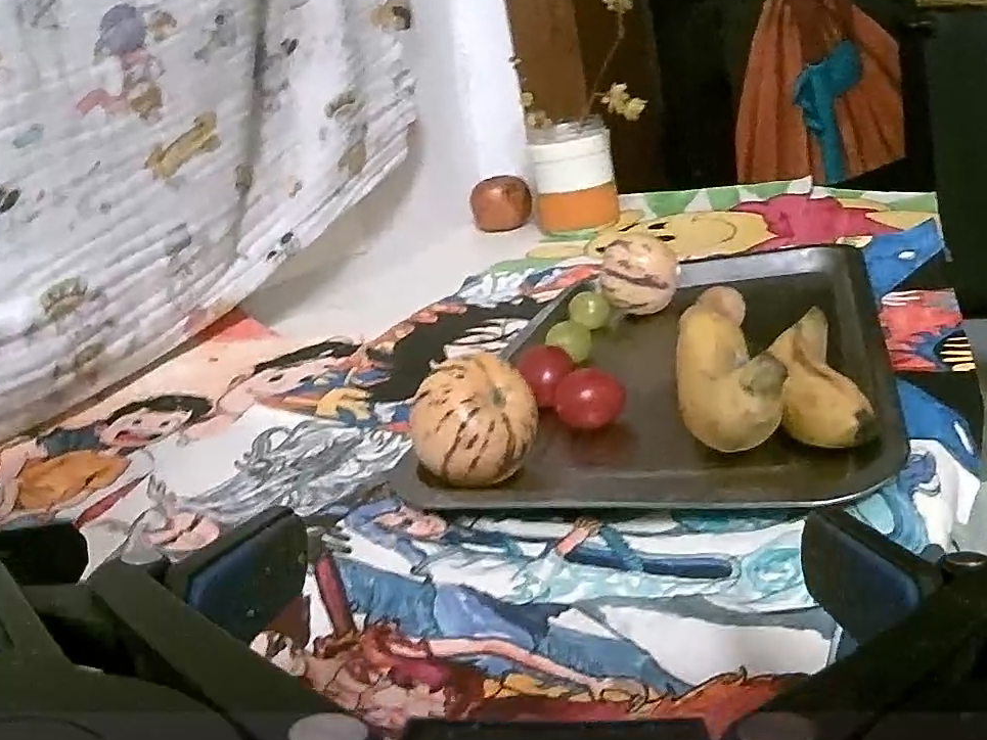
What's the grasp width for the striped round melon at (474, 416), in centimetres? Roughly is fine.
5 centimetres.

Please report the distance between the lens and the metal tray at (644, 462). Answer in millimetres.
312 millimetres.

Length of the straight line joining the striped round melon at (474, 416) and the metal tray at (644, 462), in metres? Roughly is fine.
0.07 metres.

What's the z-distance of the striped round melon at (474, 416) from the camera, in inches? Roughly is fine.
11 inches.

